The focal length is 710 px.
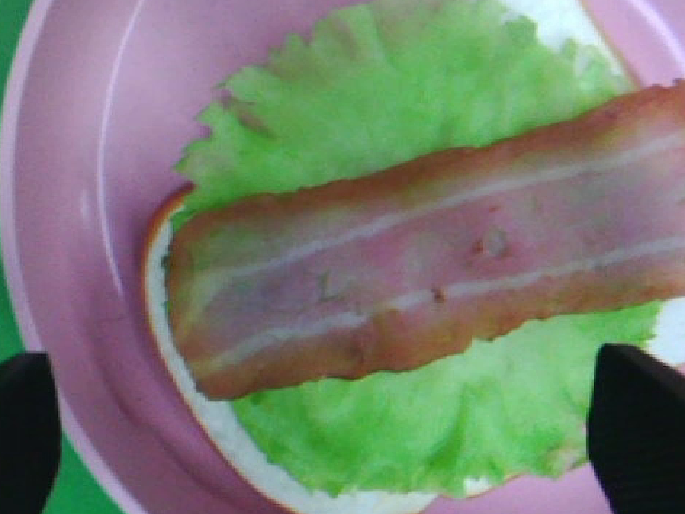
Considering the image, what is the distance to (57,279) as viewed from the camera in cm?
16.4

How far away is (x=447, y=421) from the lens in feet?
0.554

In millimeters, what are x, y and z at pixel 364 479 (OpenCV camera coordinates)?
(5, 51, 168)

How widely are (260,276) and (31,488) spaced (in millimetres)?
66

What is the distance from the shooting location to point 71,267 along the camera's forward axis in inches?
6.55

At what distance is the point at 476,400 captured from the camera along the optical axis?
16.9cm

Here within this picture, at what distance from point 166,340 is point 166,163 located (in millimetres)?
44

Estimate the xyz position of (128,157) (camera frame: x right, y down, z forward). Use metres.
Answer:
(-0.053, -0.024, 0.174)

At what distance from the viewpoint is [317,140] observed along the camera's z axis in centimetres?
16.1

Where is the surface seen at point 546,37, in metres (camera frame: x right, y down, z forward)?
(0.047, -0.051, 0.166)

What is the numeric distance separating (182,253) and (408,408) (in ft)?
0.205

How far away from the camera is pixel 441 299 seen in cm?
16.4

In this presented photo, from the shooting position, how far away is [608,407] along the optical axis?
0.118 metres

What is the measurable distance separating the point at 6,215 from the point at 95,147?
2.7cm

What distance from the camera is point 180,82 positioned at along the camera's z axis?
17.4cm

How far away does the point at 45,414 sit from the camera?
11.5 centimetres

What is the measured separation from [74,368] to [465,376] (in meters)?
0.089

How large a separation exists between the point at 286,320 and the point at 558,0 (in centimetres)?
9.8
